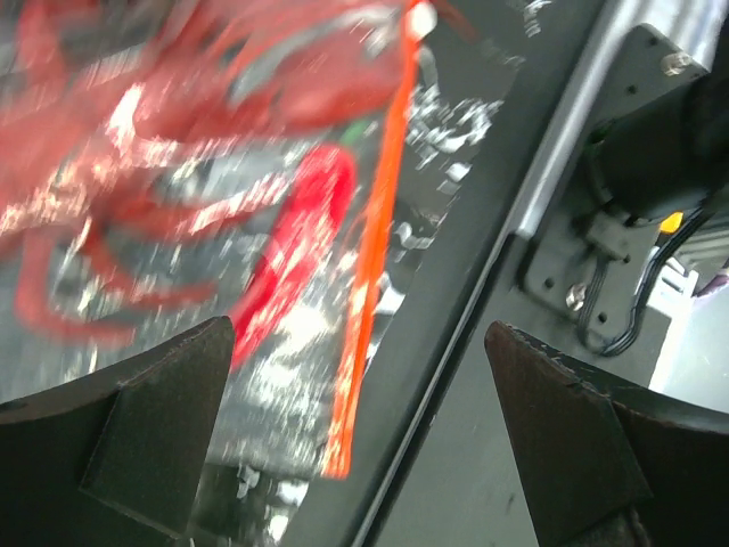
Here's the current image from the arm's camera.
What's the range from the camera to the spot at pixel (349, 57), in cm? Somewhere near 23.6 cm.
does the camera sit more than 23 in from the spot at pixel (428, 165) no
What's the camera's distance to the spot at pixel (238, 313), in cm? Somewhere near 21.1 cm.
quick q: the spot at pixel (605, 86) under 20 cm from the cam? no
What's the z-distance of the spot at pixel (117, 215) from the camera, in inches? It's about 7.9 in away.
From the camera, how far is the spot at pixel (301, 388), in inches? It's roughly 8.6 in from the lens.
